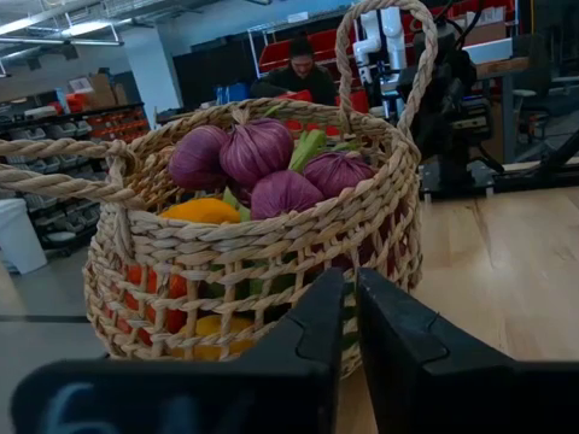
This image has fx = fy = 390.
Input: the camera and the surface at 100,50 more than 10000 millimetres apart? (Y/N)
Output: N
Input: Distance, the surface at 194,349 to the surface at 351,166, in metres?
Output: 0.164
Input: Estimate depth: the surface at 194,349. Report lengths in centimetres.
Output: 25.2
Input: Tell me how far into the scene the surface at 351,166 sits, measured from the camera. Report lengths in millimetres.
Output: 285
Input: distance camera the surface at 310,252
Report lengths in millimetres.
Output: 240
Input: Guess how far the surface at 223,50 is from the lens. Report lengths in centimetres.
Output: 536.0
